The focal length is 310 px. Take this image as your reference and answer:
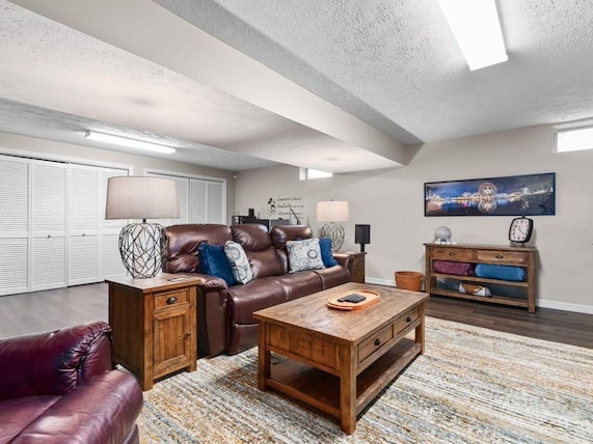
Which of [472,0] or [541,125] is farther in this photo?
[541,125]

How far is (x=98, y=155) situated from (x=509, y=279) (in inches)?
263

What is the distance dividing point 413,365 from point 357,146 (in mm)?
2588

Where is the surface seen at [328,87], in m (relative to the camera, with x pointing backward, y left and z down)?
(-2.98, -0.31, -1.30)

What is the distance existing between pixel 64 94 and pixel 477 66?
10.8 feet

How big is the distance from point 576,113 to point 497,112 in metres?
0.91

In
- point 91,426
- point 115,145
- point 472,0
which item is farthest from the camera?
point 115,145

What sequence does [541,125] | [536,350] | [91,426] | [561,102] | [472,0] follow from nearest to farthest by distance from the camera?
[91,426], [472,0], [536,350], [561,102], [541,125]

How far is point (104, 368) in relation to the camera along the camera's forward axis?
129 centimetres

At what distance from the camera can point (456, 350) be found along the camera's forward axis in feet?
8.56

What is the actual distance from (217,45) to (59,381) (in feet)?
7.15

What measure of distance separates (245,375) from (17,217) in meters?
4.73

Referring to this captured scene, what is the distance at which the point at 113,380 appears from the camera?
1.19 meters

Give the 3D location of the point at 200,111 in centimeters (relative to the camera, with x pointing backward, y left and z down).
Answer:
(-280, 86, -100)

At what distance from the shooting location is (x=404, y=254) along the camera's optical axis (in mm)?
5149

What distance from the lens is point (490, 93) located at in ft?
10.2

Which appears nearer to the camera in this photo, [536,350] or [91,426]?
[91,426]

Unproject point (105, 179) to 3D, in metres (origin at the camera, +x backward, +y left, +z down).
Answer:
(-5.60, 3.44, -0.76)

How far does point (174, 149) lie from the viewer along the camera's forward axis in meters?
5.55

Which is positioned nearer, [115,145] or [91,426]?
[91,426]

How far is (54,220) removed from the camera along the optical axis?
5.03 metres

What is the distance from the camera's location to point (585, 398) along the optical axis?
1.90 meters

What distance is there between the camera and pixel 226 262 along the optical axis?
113 inches
